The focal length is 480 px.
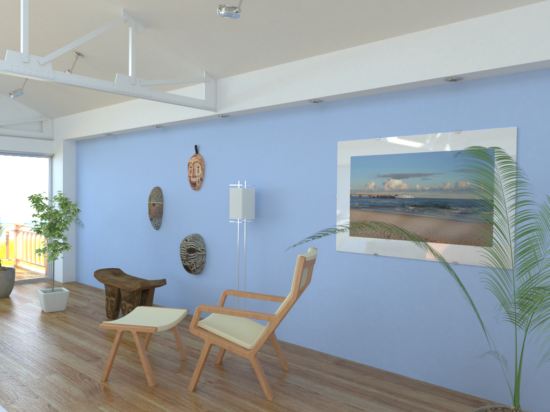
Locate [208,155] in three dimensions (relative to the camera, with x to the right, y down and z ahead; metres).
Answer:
(-0.74, -0.56, 5.25)

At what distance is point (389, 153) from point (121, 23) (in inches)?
104

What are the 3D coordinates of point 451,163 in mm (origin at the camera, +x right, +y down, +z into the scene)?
(1260, -305, 3402)

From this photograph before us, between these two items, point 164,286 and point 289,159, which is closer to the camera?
point 289,159

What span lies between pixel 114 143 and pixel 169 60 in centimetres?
231

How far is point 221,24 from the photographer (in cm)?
390

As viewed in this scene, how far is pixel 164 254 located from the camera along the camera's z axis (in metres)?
5.84

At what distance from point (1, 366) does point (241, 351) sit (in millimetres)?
2033

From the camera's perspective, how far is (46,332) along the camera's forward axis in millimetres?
4711

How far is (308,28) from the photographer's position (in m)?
3.65

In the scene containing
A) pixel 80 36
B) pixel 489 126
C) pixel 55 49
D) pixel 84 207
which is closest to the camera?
pixel 489 126

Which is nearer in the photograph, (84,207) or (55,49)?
(55,49)

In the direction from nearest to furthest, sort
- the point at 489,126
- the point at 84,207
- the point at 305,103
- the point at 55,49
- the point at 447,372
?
1. the point at 489,126
2. the point at 447,372
3. the point at 305,103
4. the point at 55,49
5. the point at 84,207

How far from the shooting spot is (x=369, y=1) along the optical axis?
126 inches

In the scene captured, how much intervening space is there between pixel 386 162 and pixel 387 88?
0.57m

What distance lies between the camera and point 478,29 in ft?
10.1

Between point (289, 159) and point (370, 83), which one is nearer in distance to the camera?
point (370, 83)

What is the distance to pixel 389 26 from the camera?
3.39 meters

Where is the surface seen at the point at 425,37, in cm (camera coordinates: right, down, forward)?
(105, -118, 333)

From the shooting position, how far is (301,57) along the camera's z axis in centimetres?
406

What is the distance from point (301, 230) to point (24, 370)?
251 centimetres

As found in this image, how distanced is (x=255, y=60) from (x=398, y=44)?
1.37m

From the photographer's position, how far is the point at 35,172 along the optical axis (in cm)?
741
